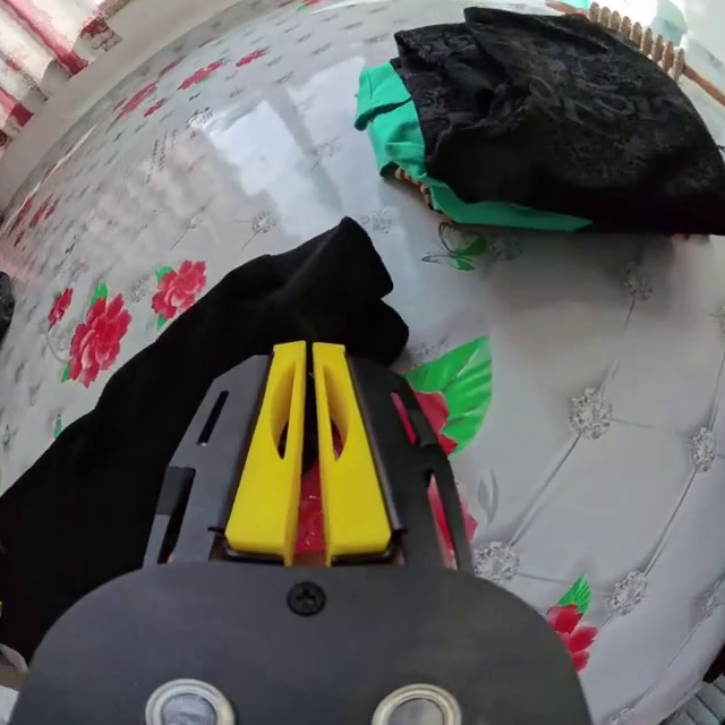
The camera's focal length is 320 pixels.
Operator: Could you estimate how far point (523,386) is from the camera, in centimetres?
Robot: Roughly 21.7 centimetres from the viewpoint.
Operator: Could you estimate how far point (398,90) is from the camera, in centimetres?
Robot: Roughly 24.3 centimetres from the viewpoint.
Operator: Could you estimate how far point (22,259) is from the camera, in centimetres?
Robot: Roughly 58.1 centimetres from the viewpoint.
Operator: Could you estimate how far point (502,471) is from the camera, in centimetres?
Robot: Roughly 20.4 centimetres from the viewpoint.
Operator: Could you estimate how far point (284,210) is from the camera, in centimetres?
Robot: Roughly 32.2 centimetres from the viewpoint.
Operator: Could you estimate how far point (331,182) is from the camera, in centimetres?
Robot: Roughly 31.9 centimetres from the viewpoint.
